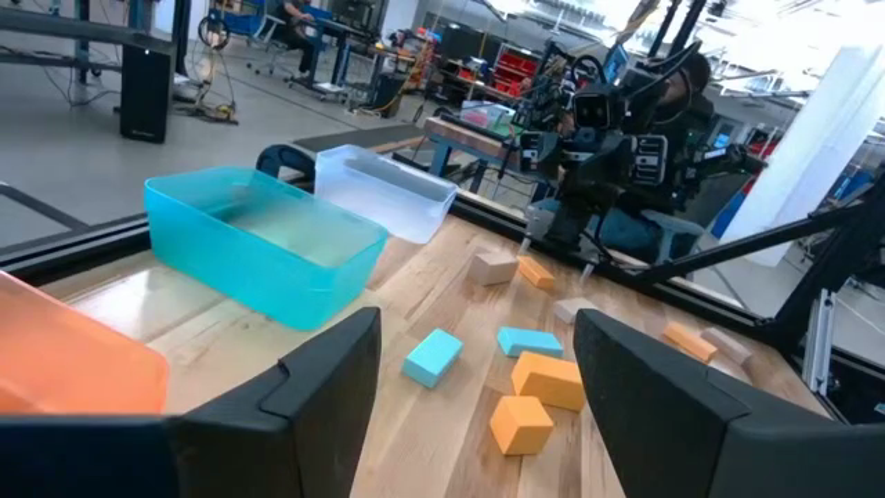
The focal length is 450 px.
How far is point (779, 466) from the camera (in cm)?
5.2
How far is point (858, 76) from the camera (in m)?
3.250
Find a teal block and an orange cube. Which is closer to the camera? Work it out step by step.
Teal block: pixel (429, 361), depth: about 36.1 cm
Orange cube: pixel (520, 423), depth: about 30.7 cm
Compare the depths: 30.7 < 36.1
Closer to the camera: orange cube
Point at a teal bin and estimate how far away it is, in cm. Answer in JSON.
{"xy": [219, 241], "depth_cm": 35.2}
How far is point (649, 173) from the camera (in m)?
0.531
